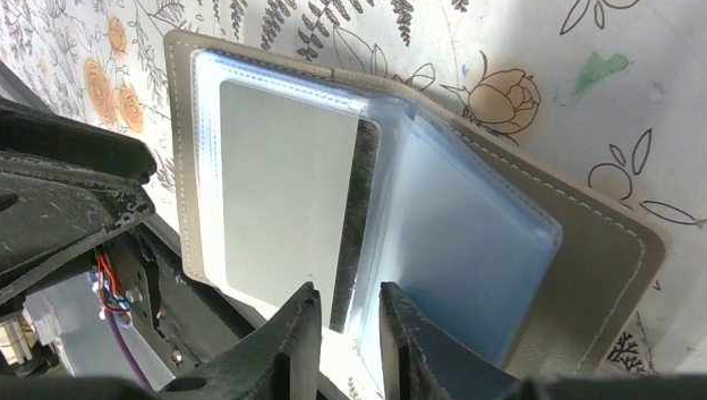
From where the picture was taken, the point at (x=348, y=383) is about 0.216 metres away.
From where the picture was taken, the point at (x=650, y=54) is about 0.099 metres away.
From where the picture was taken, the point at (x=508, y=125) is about 0.125 metres away.
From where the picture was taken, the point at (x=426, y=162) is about 0.126 metres away.
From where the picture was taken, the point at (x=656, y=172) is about 0.105 metres away.
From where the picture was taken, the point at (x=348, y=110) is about 0.136 metres away.
